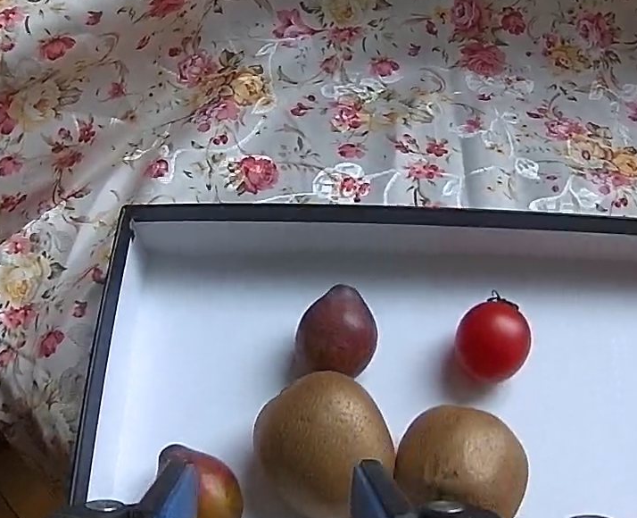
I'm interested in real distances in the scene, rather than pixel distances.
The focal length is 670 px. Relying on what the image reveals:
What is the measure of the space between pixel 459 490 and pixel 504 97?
264mm

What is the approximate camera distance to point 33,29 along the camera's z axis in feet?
0.921

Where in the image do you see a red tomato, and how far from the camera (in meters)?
(492, 344), 0.274 meters

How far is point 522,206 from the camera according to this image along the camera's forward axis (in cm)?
34.8

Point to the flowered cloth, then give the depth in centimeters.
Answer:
[359, 7], 40.1 centimeters

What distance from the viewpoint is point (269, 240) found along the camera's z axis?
0.314m

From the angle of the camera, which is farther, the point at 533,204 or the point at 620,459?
the point at 533,204

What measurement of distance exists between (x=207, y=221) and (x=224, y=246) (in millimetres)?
19

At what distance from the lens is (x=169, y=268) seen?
1.068 ft

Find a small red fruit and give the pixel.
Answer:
(216, 496)

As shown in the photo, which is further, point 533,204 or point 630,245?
point 533,204

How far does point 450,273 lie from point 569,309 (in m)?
0.062

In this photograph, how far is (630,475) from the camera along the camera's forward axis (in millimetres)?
265

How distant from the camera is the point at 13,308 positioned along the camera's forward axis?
0.327 metres

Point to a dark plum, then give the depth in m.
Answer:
(336,333), 0.278 m

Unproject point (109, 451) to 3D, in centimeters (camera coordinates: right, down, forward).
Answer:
(-9.0, 8.2, 26.8)

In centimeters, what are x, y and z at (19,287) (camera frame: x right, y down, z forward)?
(-15.9, 1.3, 33.1)

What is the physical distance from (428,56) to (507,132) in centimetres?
7.6

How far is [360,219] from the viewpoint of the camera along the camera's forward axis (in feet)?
0.985

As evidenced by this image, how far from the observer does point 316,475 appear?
238 millimetres

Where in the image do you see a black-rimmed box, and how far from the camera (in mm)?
(448, 219), 296 mm
